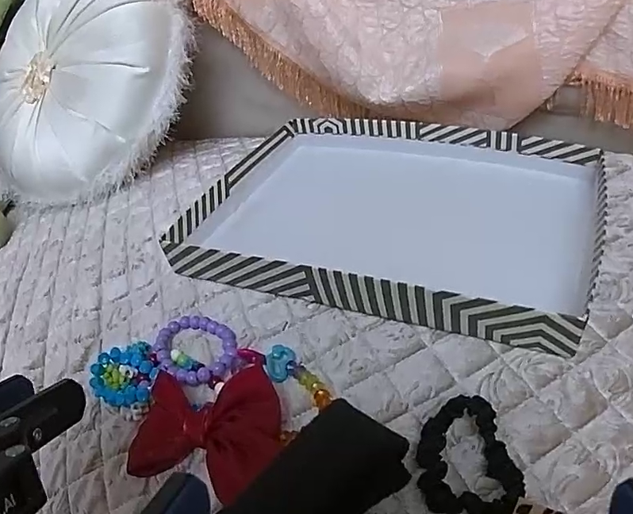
the black scrunchie at 464,504 distance from the spot at 48,189: 63.6 centimeters
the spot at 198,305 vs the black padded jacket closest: not visible
deeper of the spot at 11,474 and the spot at 576,192: the spot at 576,192
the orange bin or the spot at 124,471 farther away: can't see any orange bin
front-most of the spot at 232,66, the spot at 73,47: the spot at 73,47
